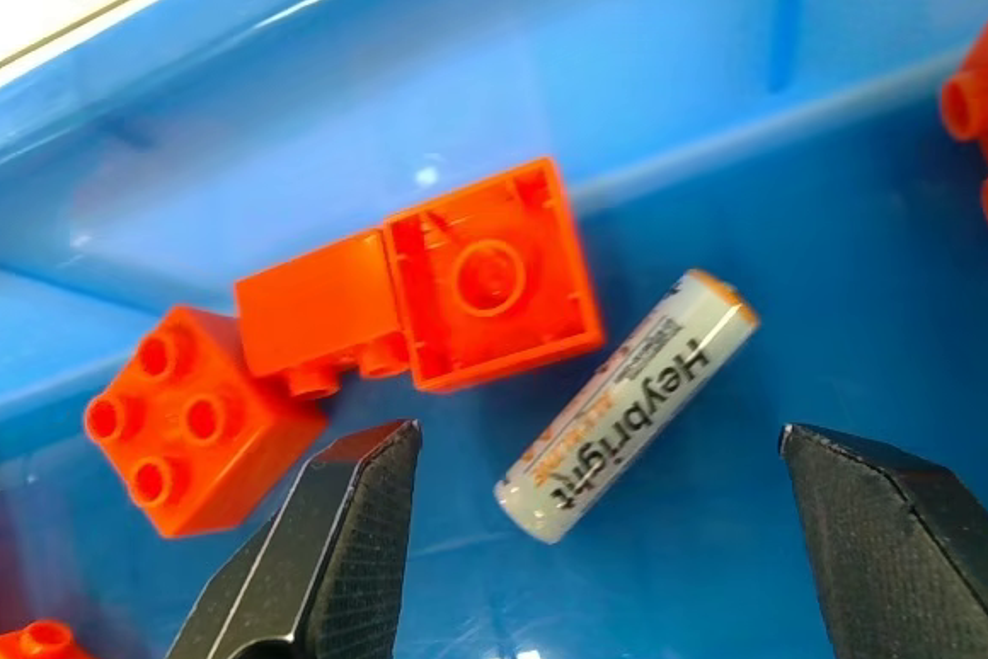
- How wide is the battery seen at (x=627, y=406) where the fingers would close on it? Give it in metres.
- 0.014 metres
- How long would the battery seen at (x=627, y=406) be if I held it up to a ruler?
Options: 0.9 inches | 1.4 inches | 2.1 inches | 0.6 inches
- 2.1 inches
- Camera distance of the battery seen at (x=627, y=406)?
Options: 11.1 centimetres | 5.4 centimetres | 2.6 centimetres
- 11.1 centimetres
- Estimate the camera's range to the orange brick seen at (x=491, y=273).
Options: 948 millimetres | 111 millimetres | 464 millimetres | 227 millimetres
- 111 millimetres
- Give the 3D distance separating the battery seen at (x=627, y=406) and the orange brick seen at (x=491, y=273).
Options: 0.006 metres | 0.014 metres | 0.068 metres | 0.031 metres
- 0.031 metres
